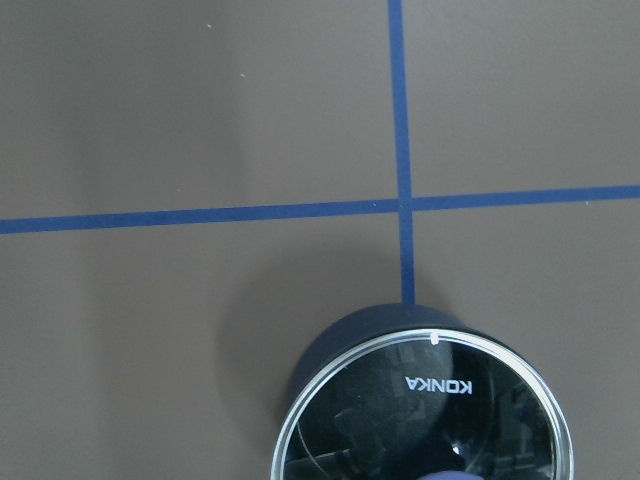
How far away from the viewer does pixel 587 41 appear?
333 millimetres

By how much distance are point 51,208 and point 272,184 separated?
0.157 metres

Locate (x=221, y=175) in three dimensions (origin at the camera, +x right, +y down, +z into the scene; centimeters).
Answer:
(-7.0, -4.7, 33.0)

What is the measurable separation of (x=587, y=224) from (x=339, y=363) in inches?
8.81

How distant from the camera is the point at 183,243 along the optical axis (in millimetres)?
334

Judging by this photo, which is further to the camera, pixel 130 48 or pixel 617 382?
pixel 617 382

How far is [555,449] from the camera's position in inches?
10.92

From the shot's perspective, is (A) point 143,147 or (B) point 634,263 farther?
(B) point 634,263

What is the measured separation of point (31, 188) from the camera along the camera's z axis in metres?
0.325

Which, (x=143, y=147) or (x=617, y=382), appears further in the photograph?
(x=617, y=382)

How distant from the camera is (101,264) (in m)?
0.333

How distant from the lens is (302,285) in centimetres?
34.0

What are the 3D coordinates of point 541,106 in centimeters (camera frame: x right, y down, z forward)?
(16.0, -9.8, 33.6)

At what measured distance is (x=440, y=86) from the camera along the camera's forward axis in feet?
1.087

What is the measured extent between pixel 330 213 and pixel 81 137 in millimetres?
182

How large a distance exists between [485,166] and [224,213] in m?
0.192

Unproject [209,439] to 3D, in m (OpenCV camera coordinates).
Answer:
(-0.083, 0.148, 0.348)

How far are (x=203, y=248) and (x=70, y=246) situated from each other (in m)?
0.094

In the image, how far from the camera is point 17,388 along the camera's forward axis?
338 mm

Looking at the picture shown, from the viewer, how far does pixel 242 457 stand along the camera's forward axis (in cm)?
35.0
